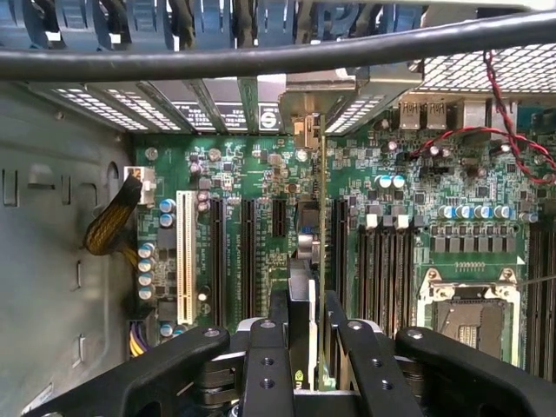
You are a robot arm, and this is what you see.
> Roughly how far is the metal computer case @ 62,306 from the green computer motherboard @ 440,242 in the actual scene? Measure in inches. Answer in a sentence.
The Euclidean distance from the metal computer case @ 62,306 to the green computer motherboard @ 440,242 measures 8.9 in.
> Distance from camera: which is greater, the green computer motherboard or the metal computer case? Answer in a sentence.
Between the green computer motherboard and the metal computer case, the greater distance from the camera belongs to the green computer motherboard.
